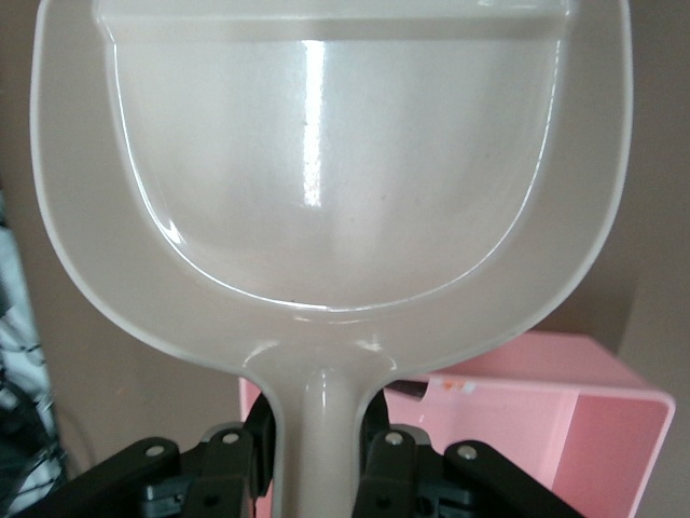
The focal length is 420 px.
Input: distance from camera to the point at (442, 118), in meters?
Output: That's 0.197 meters.
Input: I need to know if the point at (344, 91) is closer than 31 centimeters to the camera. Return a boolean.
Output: true
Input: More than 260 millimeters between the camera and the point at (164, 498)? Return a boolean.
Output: false
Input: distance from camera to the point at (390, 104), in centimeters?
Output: 19.6 centimeters or so.
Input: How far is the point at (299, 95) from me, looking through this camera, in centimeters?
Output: 19.7 centimeters.
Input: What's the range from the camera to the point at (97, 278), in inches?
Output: The point at (97, 278) sits about 5.9 inches away.
